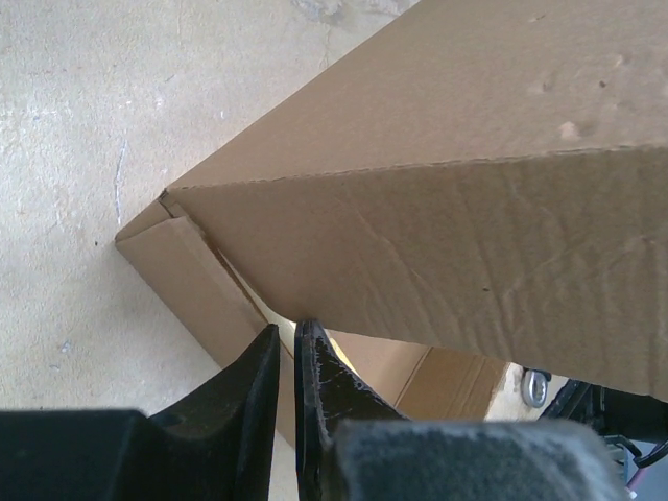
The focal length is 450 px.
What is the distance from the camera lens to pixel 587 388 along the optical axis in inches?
17.78

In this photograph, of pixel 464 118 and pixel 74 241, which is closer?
pixel 464 118

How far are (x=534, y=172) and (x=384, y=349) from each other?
0.716 feet

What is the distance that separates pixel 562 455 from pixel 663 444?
487 mm

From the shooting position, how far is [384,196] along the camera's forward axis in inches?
3.70

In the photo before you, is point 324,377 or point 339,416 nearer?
point 339,416

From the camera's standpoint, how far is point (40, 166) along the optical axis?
167mm

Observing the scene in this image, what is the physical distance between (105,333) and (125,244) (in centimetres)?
3.6

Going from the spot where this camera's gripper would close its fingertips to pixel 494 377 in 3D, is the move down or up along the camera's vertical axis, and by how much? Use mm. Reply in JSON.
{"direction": "down", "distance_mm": 48}

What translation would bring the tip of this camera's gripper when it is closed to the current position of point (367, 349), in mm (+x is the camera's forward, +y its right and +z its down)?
(122, 33, 34)

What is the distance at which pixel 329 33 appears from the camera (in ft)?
0.933

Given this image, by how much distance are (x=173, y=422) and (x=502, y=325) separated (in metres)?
0.070

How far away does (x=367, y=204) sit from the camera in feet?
0.322

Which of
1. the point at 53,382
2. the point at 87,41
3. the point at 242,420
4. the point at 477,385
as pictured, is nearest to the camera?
the point at 242,420

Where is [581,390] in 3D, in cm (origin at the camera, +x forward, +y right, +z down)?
(45.0, 24.6, 14.0)

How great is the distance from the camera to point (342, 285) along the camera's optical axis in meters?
0.121

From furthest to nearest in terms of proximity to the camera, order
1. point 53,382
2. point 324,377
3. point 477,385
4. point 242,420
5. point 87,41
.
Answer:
point 477,385 → point 87,41 → point 53,382 → point 324,377 → point 242,420

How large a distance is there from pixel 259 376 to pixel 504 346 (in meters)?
0.056

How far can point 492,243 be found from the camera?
0.288ft

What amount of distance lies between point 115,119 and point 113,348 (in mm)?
96

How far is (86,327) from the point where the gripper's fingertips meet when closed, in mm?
86

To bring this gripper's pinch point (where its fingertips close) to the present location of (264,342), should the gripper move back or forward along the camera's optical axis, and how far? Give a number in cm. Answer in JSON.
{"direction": "back", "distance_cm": 2.9}

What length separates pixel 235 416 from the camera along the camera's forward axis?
7.3 centimetres

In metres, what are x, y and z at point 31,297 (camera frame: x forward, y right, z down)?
(0.159, -0.111, 0.017)

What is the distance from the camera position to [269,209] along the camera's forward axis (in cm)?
11.7

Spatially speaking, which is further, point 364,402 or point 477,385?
point 477,385

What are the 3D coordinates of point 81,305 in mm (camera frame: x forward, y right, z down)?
(170, -98, 21)
